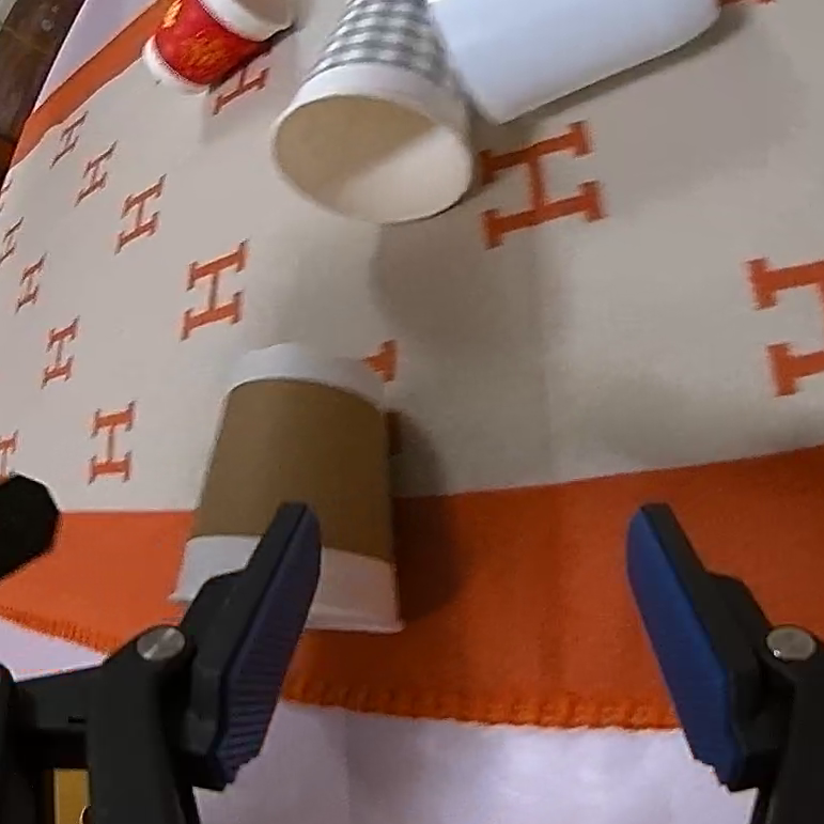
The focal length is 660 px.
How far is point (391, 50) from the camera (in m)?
0.206
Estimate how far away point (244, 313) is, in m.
0.290
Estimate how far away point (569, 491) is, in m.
0.194
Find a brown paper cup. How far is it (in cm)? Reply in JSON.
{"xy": [300, 431], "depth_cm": 18.7}
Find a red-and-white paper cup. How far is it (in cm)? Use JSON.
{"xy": [230, 6], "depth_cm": 31.0}
